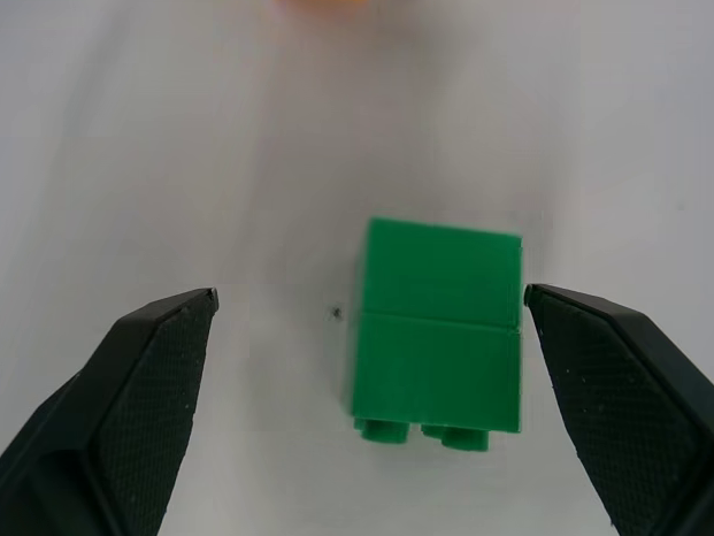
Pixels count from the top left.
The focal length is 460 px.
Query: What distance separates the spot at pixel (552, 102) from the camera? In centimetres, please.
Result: Close to 14.1 cm.
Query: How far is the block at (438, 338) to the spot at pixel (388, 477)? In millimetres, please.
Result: Close to 37 mm.
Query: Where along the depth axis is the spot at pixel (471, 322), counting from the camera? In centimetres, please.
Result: Depth: 9.3 cm.
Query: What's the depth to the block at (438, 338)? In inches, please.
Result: About 3.6 in.
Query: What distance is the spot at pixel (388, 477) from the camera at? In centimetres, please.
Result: About 10.3 cm from the camera.
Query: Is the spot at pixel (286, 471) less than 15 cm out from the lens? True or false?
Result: True
